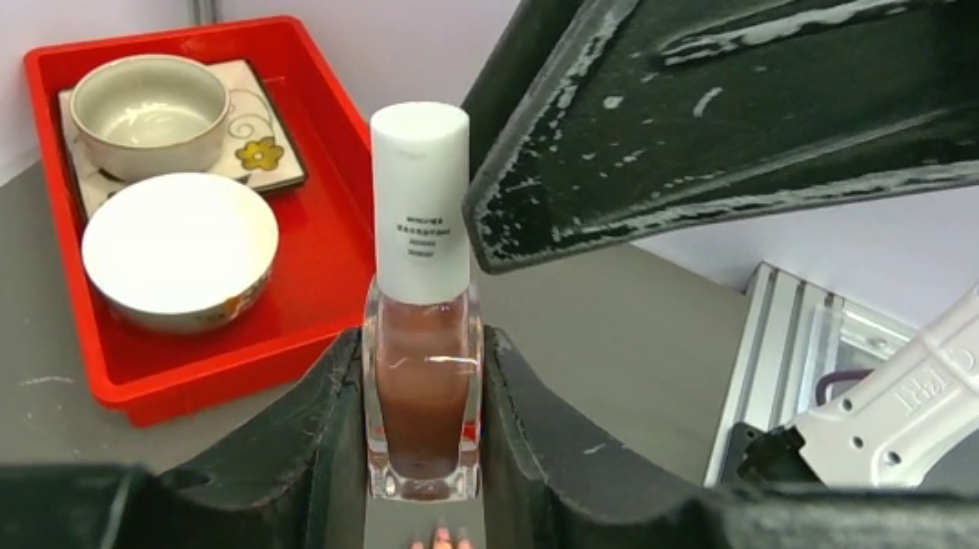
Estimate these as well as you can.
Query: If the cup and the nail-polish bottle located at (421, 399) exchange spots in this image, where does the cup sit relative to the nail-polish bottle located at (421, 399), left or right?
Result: Right
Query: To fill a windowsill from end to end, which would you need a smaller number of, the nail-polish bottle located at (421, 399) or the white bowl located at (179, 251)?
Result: The white bowl
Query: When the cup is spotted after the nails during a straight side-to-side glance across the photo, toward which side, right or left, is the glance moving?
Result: Left
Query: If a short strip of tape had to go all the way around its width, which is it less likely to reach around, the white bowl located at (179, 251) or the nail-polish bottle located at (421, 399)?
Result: The white bowl
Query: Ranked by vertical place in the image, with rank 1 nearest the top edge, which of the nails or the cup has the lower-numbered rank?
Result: The cup
